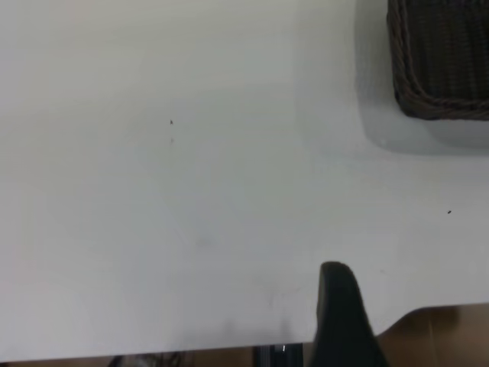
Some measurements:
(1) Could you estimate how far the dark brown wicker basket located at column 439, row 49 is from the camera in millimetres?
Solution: about 502 millimeters
